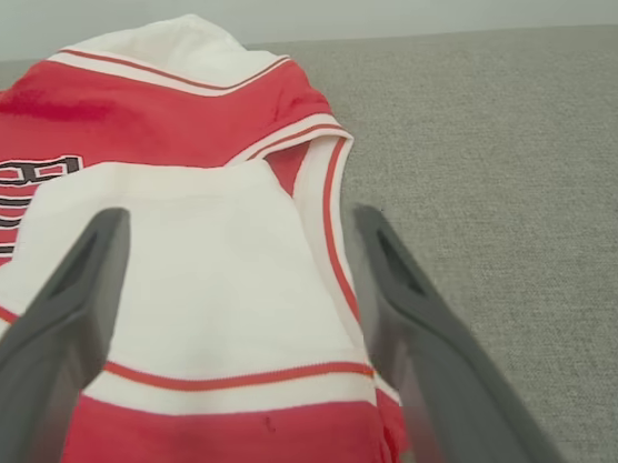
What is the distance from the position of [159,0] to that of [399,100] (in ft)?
1.059

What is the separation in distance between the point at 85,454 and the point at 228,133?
15.9 cm

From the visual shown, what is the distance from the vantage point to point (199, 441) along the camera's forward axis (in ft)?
0.526

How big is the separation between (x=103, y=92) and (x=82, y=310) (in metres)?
0.231

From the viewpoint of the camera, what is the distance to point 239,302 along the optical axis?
191mm

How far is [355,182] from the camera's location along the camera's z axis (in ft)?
0.843

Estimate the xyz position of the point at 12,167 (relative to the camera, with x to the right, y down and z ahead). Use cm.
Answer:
(-15.2, -3.2, 26.5)

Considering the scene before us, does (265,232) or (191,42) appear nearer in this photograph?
(265,232)

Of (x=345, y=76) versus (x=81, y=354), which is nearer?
(x=81, y=354)

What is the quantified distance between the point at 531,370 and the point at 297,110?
157mm

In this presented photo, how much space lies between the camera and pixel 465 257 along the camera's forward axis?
0.225 m

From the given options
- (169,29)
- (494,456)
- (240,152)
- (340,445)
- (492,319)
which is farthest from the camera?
(169,29)

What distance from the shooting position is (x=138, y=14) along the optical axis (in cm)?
52.2

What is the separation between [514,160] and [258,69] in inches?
5.80

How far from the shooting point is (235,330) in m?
0.183

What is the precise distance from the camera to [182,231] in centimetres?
21.5

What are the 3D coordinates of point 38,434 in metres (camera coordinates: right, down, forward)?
(-0.033, 0.025, 0.067)

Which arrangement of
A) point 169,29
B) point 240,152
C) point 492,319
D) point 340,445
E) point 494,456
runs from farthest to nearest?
point 169,29
point 240,152
point 492,319
point 340,445
point 494,456

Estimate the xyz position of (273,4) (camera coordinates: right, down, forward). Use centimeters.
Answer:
(-3.4, -22.5, 51.9)

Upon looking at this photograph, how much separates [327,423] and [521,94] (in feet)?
0.781

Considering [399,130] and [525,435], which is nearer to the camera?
[525,435]

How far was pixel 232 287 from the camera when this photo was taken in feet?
0.645

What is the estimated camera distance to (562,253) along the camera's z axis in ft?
0.745
